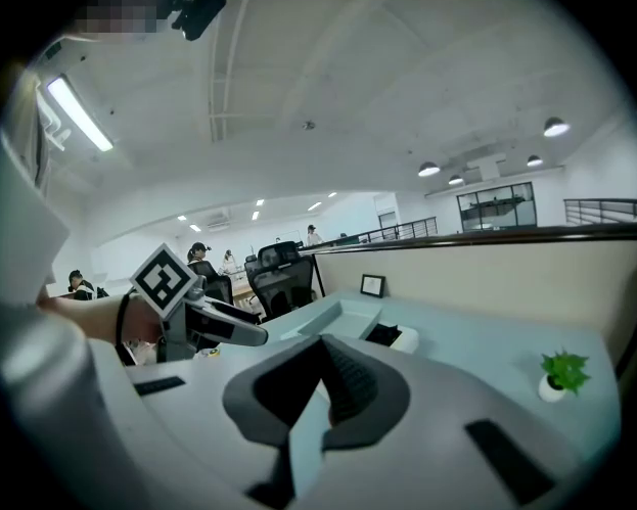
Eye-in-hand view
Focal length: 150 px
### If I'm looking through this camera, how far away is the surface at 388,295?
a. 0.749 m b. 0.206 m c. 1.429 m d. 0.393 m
a.

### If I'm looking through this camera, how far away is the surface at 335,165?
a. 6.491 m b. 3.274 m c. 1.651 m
b.

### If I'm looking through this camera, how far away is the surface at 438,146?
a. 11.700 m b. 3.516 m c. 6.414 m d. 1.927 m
b.

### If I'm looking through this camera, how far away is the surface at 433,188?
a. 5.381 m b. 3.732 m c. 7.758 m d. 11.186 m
a.

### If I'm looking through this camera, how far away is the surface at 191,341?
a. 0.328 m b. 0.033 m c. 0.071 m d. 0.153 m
d.

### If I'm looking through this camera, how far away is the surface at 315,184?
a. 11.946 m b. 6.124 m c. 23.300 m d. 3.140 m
d.

